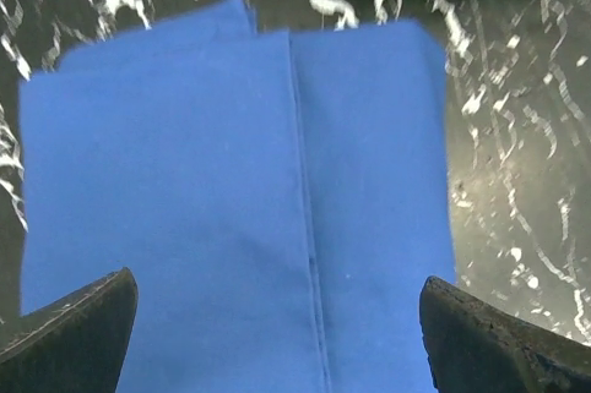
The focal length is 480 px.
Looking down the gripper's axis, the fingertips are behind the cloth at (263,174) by 11 centimeters.
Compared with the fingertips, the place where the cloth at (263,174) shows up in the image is higher.
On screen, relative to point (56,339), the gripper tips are higher.
